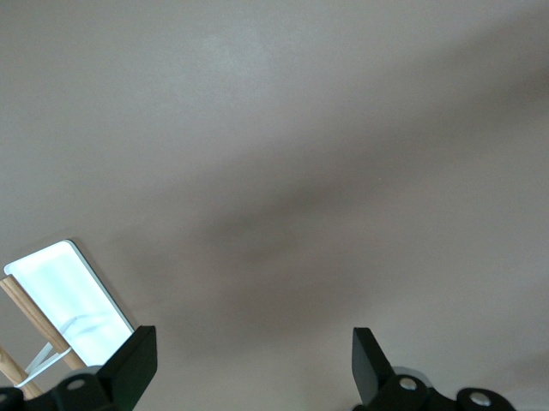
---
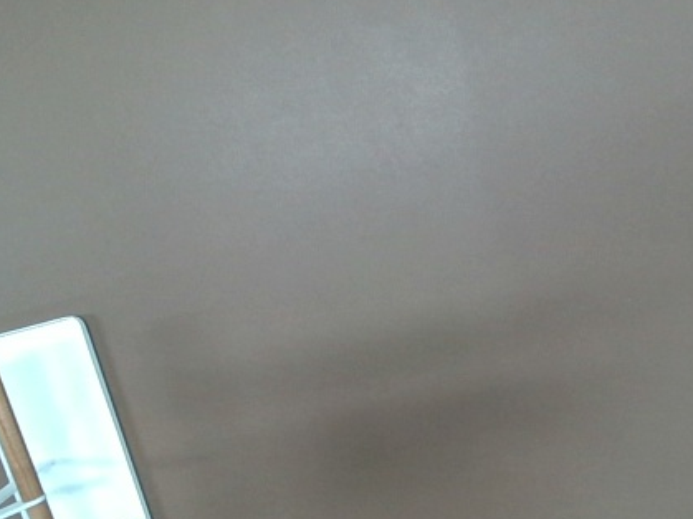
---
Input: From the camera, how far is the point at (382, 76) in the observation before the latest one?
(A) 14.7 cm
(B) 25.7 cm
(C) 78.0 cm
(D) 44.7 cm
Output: D
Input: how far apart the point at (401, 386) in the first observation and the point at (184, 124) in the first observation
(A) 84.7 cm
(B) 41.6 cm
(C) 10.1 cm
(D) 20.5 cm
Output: B
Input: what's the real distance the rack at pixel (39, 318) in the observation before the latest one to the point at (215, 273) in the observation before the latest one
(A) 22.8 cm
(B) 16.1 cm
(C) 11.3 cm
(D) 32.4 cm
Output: A
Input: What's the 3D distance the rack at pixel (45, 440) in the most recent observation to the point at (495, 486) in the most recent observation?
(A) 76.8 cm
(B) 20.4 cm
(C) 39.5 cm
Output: C
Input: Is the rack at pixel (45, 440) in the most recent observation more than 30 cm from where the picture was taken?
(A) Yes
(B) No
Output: A
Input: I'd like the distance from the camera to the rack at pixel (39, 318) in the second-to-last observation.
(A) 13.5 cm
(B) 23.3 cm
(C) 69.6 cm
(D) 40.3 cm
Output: D
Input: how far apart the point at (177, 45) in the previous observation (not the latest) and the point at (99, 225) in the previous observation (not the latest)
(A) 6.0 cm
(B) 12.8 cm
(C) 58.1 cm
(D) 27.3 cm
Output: D
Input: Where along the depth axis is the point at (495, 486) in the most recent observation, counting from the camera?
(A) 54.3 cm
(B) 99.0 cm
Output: A
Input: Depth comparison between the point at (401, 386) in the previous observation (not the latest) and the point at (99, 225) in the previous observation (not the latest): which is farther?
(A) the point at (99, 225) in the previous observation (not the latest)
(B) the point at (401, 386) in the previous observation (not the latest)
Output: A
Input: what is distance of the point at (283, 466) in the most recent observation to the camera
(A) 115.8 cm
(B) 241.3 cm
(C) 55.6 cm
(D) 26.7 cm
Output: C
